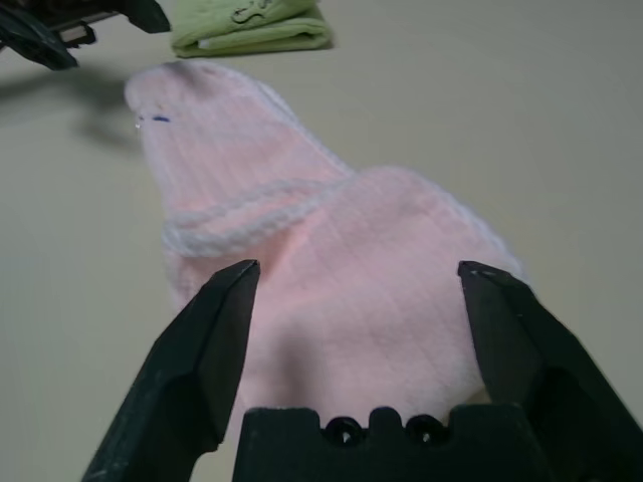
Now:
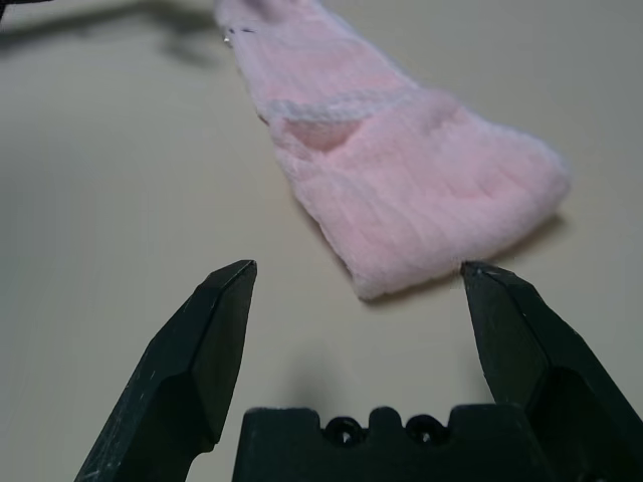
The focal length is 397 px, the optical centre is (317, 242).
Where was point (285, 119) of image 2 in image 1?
[181, 255]
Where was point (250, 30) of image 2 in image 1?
[163, 118]
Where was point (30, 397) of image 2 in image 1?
out of view
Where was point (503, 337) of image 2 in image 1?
on the gripper
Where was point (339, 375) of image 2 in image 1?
out of view
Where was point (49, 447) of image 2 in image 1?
out of view
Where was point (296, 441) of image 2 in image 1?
on the gripper
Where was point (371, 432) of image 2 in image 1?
on the gripper
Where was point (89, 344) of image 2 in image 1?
out of view
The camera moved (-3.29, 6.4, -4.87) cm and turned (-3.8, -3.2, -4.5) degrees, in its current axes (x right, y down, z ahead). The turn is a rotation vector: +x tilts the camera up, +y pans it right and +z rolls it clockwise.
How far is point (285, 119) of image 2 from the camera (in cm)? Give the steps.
Same point in image 1: (181, 255)
Lens distortion: small
Without the rotation = (181, 255) rotated by (3.8, 3.2, 4.5) degrees = (206, 219)
Shift in y = 219 - 119 = 100 px
Pixels from centre = 219 - 242 = -23 px
Depth = (focal length × move down - pixels from centre × move ahead) / shift = (397 × 6.4 - (-23) × (-4.87)) / 100 = (2540.8 - 112.01) / 100 = 2428.79 / 100 = 24.3 cm
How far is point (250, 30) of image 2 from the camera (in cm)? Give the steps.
Same point in image 1: (163, 118)
Lens distortion: small
Without the rotation = (163, 118) rotated by (3.8, 3.2, 4.5) degrees = (196, 80)
Shift in x = 196 - 250 = -54 px
Pixels from centre = 196 - 317 = -121 px
Depth = (focal length × move right - pixels from centre × move ahead) / shift = (397 × (-3.29) - (-121) × (-4.87)) / (-54) = (-1306.13 - 589.27) / (-54) = -1895.4 / (-54) = 35.1 cm
